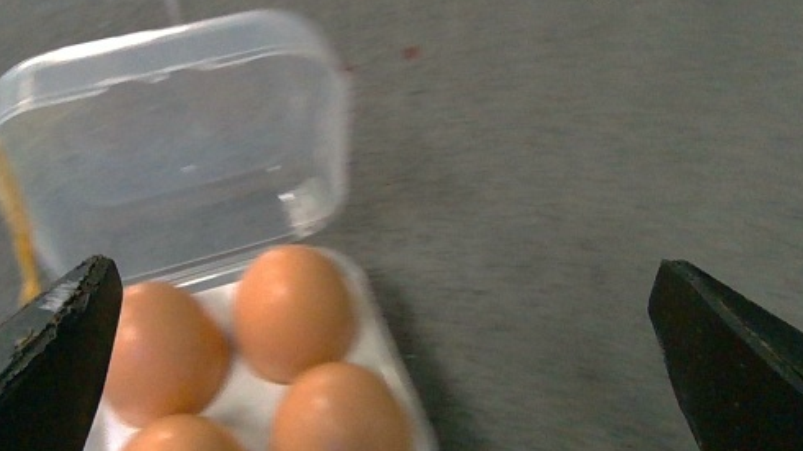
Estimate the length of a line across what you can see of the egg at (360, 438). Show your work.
Physical size: about 3.9 cm
Edges: (271, 438), (413, 438)
Size in pixels = 413 - 271 = 142 px
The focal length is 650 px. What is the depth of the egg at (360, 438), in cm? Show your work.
Depth = focal length * physical size / size in pixels = 650 * 3.9 / 142 = 17.9 cm
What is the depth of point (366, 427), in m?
0.170
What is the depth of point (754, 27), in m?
0.404
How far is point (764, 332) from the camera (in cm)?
7.9
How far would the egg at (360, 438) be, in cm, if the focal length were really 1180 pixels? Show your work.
Depth = focal length * physical size / size in pixels = 1180 * 3.9 / 142 = 32.4 cm
